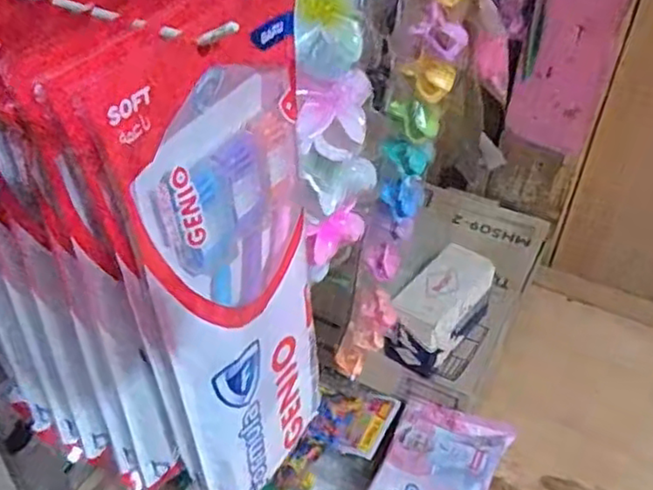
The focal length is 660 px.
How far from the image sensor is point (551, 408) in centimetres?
75.2

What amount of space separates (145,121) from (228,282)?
0.283 feet

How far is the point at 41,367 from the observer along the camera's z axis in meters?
0.31

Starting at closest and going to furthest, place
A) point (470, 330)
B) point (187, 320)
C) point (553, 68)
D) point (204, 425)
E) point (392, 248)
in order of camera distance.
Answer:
point (187, 320) < point (204, 425) < point (392, 248) < point (470, 330) < point (553, 68)

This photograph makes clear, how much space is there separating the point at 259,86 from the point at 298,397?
6.60 inches

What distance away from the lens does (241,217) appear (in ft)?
0.82

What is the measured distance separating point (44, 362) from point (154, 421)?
5.9 cm

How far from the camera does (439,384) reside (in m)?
0.65

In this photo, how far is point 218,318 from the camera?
25.8 centimetres

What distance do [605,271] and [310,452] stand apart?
1.603ft

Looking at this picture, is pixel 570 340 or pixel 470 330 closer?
pixel 470 330

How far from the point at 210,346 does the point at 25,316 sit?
3.78 inches

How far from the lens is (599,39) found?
712mm

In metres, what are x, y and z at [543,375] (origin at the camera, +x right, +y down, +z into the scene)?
(0.253, 0.152, 0.789)

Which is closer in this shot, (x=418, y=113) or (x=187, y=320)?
(x=187, y=320)

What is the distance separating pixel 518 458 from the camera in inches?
27.22

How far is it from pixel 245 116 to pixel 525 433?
577 mm

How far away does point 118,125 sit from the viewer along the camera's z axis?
0.19 metres

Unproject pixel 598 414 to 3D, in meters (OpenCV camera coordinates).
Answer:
(0.305, 0.190, 0.764)

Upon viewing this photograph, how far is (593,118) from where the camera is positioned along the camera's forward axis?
2.569 ft

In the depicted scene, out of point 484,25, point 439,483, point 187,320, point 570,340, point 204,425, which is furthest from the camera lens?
point 570,340

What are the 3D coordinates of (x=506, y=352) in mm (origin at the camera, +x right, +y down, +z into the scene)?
(211, 126, 793)

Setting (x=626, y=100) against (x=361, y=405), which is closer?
(x=361, y=405)
